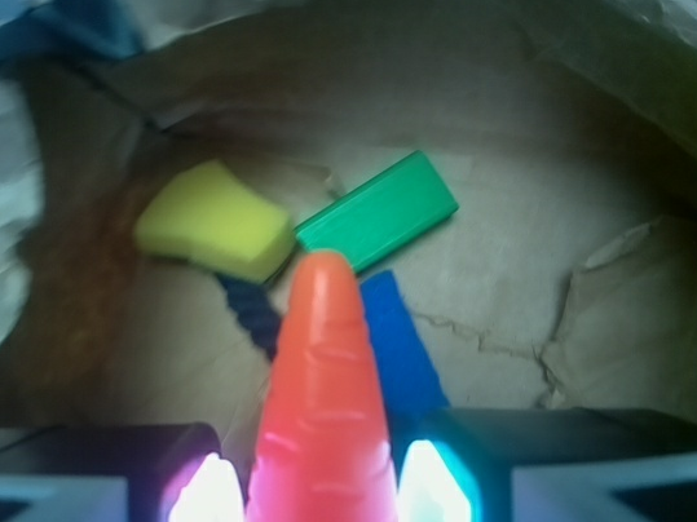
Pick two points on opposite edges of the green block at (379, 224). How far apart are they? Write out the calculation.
Physical size ≈ 3.0 cm
Edge pixels: (357, 189), (396, 250)
Apparent size = √((396 − 357)² + (250 − 189)²) = 72 px
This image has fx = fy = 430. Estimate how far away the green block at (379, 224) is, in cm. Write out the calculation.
Depth = focal length × physical size ÷ apparent size = 430 × 3.0 ÷ 72 = 17.9 cm
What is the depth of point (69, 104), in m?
0.137
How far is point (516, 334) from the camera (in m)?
0.170
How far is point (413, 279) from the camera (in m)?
0.180
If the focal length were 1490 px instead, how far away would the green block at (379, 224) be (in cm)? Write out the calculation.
Depth = focal length × physical size ÷ apparent size = 1490 × 3.0 ÷ 72 = 62.1 cm
